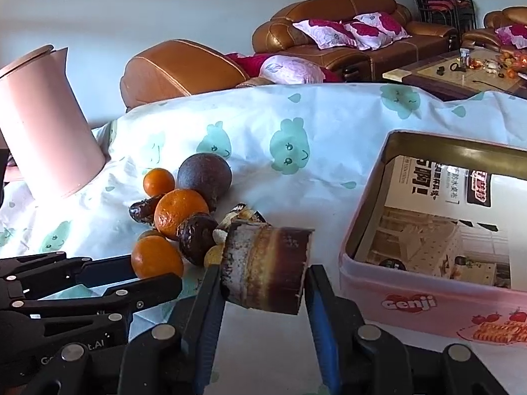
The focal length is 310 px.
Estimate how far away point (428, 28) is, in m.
2.652
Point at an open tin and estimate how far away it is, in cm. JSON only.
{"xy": [489, 300], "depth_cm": 11.1}
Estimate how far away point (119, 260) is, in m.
0.201
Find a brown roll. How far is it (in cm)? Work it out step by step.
Pixel: (267, 270)
Edge pixels: (256, 309), (270, 225)
Size in pixels = √((270 - 256)² + (309 - 225)²) = 85 px
Real size ≈ 3.2 cm
Depth = focal length · real size / size in pixels = 310 · 3.2 / 85 = 11.7 cm
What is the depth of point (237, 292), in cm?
11.0
